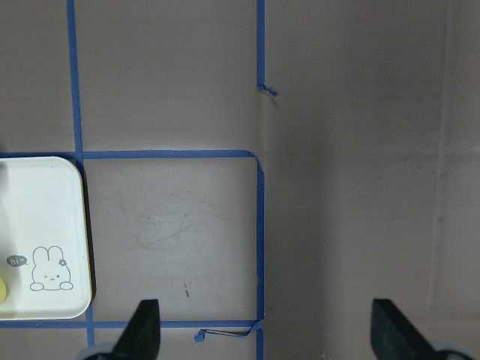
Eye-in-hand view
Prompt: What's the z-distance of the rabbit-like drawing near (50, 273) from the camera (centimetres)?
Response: 48.0 cm

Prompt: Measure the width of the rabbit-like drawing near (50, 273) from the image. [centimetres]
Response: 4.8 cm

